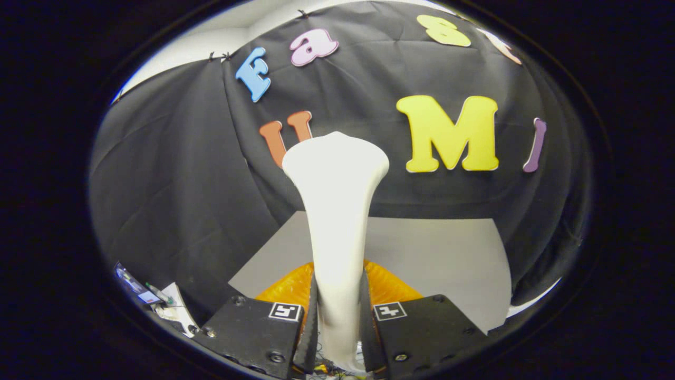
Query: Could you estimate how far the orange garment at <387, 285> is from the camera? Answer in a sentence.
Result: The orange garment at <387, 285> lies at roughly 0.094 m from the camera.
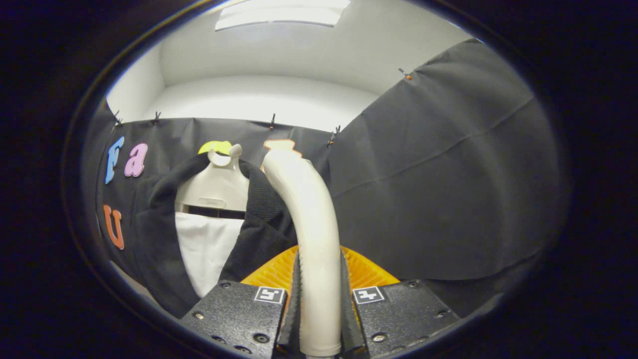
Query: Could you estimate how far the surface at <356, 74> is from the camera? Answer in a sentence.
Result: The surface at <356, 74> lies at roughly 1.199 m from the camera.
